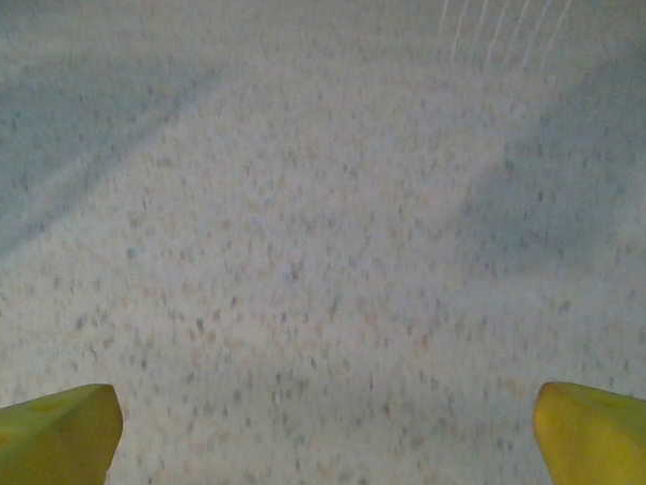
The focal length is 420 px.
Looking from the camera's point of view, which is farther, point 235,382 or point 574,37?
point 574,37

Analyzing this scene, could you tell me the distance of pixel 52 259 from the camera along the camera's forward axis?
0.599 feet

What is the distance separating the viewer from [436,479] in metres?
0.130

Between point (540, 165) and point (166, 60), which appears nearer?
point (540, 165)

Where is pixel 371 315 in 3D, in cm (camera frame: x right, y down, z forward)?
(1.9, 2.9, 16.7)

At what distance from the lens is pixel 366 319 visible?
166 millimetres

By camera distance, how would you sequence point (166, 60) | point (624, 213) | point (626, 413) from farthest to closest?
point (166, 60) > point (624, 213) > point (626, 413)

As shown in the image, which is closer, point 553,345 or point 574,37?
point 553,345

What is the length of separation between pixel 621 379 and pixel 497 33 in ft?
0.888

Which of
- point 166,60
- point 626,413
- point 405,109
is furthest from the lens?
point 166,60

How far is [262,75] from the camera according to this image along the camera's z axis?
0.912 ft

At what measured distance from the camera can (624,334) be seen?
159 millimetres

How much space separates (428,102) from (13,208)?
233 mm

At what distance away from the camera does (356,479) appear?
0.427ft

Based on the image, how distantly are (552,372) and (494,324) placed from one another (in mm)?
25

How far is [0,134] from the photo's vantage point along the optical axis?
237mm

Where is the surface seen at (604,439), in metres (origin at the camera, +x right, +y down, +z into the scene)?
(0.049, 0.034, 0.071)

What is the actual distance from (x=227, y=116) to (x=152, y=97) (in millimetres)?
53

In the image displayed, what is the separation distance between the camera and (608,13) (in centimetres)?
34.4

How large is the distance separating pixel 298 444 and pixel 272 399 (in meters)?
0.018

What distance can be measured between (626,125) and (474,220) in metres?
0.129

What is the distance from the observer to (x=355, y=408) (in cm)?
14.4

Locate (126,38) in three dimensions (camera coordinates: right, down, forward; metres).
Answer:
(-0.145, -0.150, 0.307)
